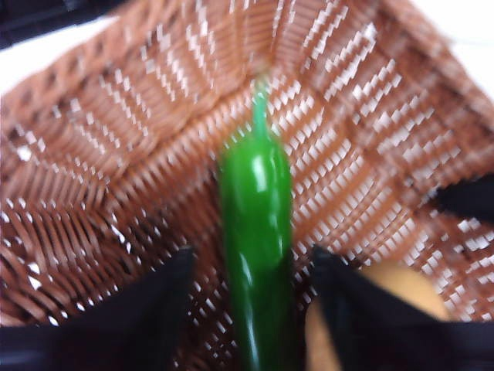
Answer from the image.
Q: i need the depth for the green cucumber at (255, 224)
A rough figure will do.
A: 196 millimetres.
